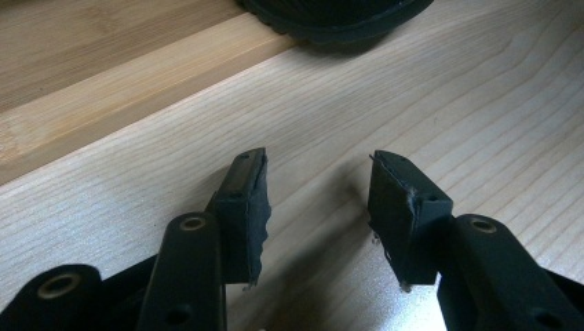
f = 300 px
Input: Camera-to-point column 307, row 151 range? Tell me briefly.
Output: Point column 307, row 151 is at a depth of 11.9 cm.
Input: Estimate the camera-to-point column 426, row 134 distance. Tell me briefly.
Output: Seen from the camera, point column 426, row 134 lies at a depth of 12.6 cm.
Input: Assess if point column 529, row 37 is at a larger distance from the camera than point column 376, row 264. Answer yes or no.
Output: yes
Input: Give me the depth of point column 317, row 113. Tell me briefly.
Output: Point column 317, row 113 has a depth from the camera of 12.6 cm.
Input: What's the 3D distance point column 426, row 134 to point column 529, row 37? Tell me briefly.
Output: The straight-line distance between point column 426, row 134 and point column 529, row 37 is 8.9 cm.
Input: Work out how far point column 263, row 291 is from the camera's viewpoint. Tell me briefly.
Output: From the lens, point column 263, row 291 is about 9.8 cm away.
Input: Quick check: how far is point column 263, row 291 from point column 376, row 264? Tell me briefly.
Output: Point column 263, row 291 and point column 376, row 264 sit about 4.0 cm from each other.
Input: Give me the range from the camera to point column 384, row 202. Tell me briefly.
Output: Point column 384, row 202 is at a depth of 8.5 cm.
